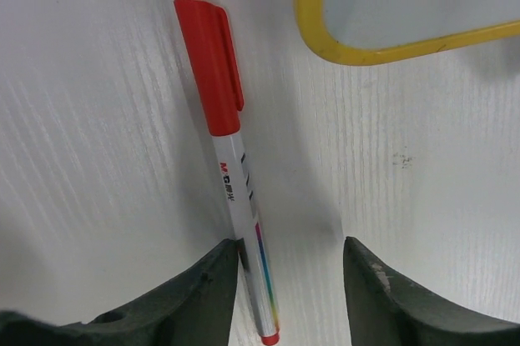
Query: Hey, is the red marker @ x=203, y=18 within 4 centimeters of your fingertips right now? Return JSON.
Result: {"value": false}
